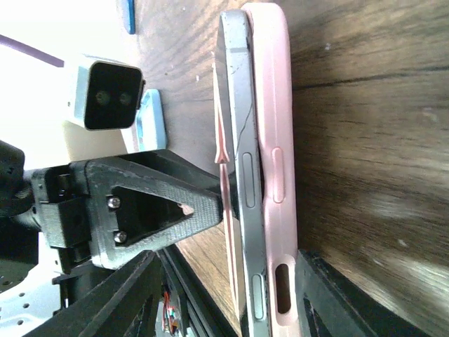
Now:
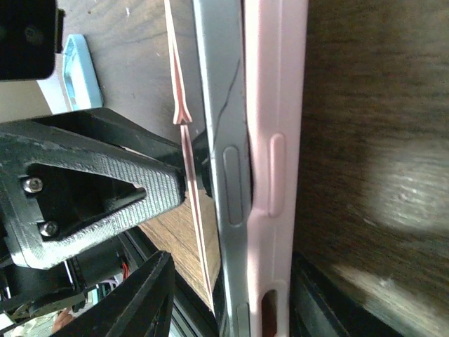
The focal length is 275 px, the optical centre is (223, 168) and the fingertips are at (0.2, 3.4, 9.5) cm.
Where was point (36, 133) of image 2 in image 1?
[120, 165]
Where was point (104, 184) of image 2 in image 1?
[161, 209]
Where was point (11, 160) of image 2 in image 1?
[103, 183]
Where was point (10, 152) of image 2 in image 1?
[103, 177]
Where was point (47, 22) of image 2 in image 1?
[134, 90]
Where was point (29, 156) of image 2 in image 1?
[115, 181]
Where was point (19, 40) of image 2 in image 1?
[116, 102]
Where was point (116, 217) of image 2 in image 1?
[169, 231]
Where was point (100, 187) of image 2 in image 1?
[158, 211]
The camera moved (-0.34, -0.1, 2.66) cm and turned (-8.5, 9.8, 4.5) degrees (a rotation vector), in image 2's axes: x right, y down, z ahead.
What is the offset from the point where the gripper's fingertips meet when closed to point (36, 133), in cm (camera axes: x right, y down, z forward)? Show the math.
Match in image 1: (120, 165)
Lens distortion: too large to triangulate
Estimated depth ≈ 11.1 cm
Right of the camera ≈ -7.7 cm
Down from the camera ≈ -1.4 cm
From the fingertips = (right, down, depth) − fingertips = (-7.7, -1.4, 11.1) − (0.2, 3.4, 9.5) = (-7.9, -4.8, 1.6) cm
Is that point where the fingertips would close? no
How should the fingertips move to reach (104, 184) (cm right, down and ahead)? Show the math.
Match in image 1: (161, 209)
Lens distortion: small
With the camera's turn undone = (161, 209) rotated by (8.5, -9.8, -4.5) degrees = (112, 176)
Parallax in x = 112 − 104 = 8 px, too small to triangulate
Estimated depth ≈ 15.2 cm
Right of the camera = (x − centre x) × depth ÷ focal length = (104 − 223) × 15.2 ÷ 275 = -6.6 cm
Down from the camera = (y − centre y) × depth ÷ focal length = (184 − 168) × 15.2 ÷ 275 = 0.9 cm
From the fingertips = (right, down, depth) − fingertips = (-6.6, 0.9, 15.2) − (0.2, 3.4, 9.5) = (-6.8, -2.5, 5.7) cm
Is that point where the fingertips would close? no
